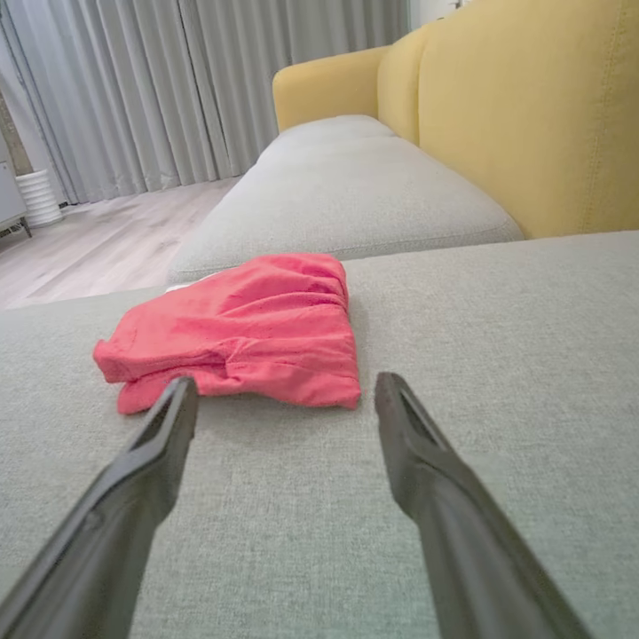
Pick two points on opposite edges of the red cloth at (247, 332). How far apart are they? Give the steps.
Physical size ≈ 15.8 cm
Edges: (113, 335), (352, 330)
Size in pixels = √((352 - 113)² + (335 - 330)²) = 239 px
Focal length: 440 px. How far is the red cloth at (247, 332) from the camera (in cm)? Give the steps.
Depth = focal length × physical size / size in pixels = 440 × 15.8 / 239 = 29.1 cm
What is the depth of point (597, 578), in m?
0.158
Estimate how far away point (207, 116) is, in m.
3.498
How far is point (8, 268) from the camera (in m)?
2.314
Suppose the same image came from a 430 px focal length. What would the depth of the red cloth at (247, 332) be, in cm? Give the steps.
Depth = focal length × physical size / size in pixels = 430 × 15.8 / 239 = 28.4 cm
